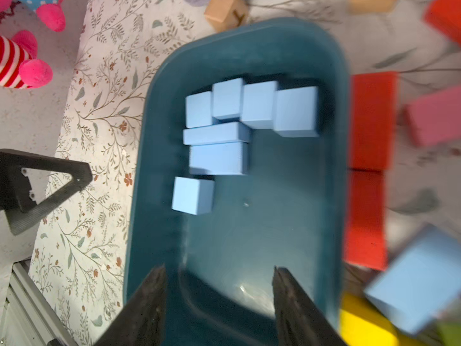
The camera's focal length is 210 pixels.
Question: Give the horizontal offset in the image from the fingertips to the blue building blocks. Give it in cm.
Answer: Left by 0.2 centimetres

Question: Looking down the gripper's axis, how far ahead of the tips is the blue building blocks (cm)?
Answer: 12.2 centimetres

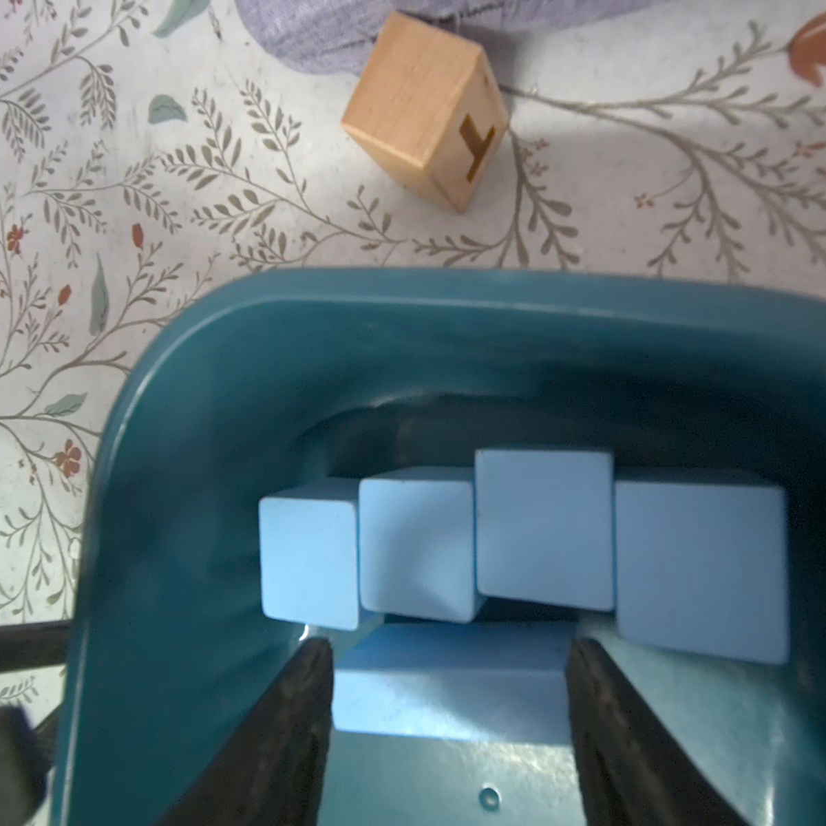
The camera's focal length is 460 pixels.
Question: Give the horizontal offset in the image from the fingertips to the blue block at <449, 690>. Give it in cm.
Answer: Left by 0.1 centimetres

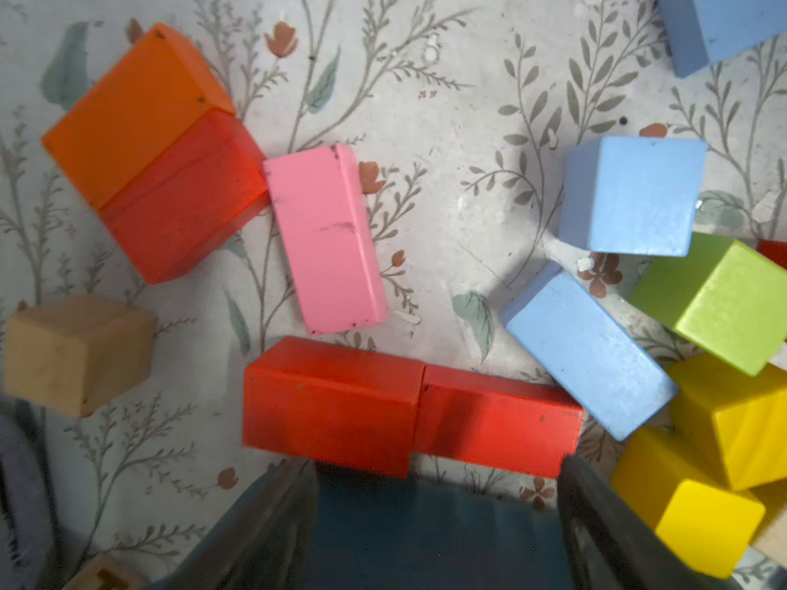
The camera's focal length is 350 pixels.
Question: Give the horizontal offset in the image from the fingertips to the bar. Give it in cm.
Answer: Right by 4.9 centimetres

